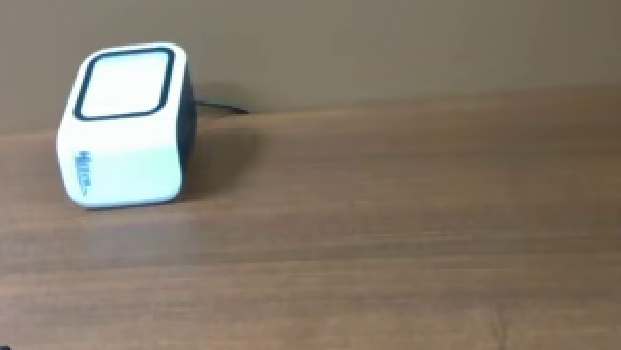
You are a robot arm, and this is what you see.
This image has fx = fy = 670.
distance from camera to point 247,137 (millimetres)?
594
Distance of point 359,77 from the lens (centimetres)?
62.0
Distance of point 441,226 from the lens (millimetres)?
441
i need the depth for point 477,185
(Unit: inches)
19.0
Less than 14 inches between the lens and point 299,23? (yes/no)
No.
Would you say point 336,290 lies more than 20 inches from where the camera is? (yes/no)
No.
